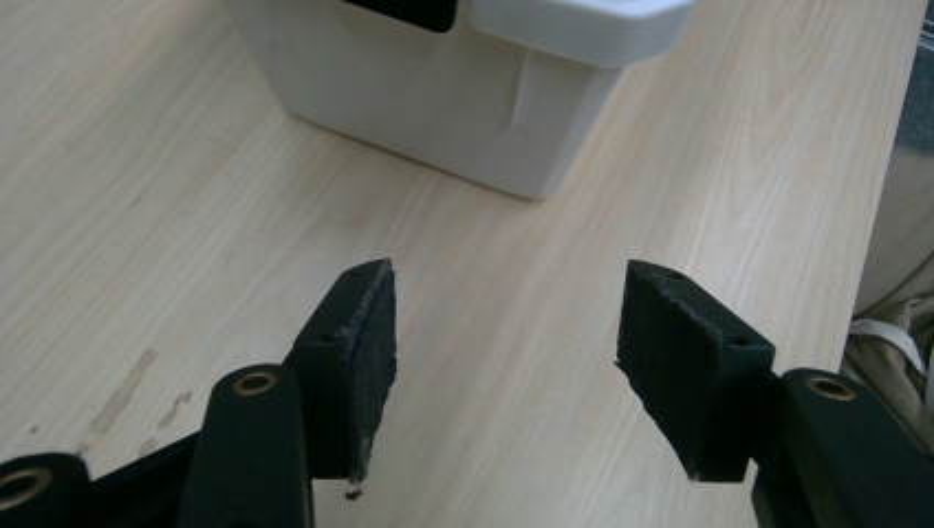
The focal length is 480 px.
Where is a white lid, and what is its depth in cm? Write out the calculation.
Position in the image: (609, 34)
Opposite edges: (490, 34), (679, 34)
Size in pixels = 679 - 490 = 189 px
Actual size ≈ 5.3 cm
Depth = focal length * actual size / size in pixels = 480 * 5.3 / 189 = 13.5 cm
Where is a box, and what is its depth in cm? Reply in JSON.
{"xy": [474, 93], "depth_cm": 17.9}
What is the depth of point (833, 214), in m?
0.25
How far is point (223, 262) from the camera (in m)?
0.23
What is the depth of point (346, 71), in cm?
19.7
